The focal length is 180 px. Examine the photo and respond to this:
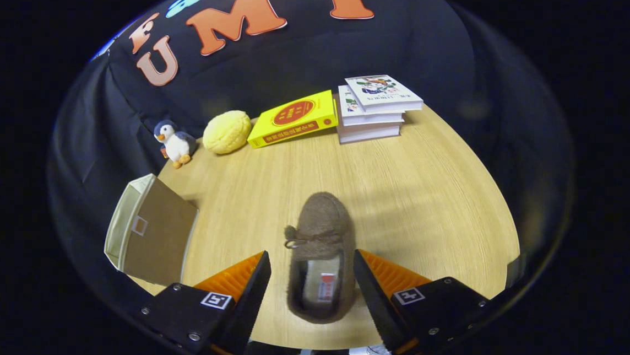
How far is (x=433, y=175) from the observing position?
0.992 feet

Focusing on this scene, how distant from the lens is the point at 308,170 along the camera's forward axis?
0.397m

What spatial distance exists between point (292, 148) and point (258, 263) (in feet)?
1.259

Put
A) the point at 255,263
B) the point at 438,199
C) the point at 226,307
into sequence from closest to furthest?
the point at 226,307 < the point at 255,263 < the point at 438,199

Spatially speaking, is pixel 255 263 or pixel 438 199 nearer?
pixel 255 263

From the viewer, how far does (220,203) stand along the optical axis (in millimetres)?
404

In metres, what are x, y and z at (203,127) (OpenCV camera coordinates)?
(-0.608, -0.318, 0.824)

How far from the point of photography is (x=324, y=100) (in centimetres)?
47.9

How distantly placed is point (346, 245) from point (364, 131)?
304 mm

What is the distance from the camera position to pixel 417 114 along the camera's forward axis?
445mm

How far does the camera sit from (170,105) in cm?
68.5

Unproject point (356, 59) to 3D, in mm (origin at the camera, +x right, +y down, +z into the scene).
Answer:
(153, -491, 510)

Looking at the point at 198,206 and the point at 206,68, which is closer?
the point at 198,206

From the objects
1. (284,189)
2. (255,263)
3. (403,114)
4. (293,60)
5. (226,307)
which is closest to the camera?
(226,307)

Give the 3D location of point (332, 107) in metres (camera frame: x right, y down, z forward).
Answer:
(0.045, -0.205, 0.431)

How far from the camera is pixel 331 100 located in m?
0.464

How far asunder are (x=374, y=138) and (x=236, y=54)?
2.057 ft

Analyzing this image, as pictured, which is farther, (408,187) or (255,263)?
(408,187)

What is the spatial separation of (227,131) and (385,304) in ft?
1.835

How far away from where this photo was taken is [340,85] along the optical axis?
1.982 ft

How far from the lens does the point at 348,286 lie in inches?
6.95

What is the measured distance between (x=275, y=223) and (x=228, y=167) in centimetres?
27.4

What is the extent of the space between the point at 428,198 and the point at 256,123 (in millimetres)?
531
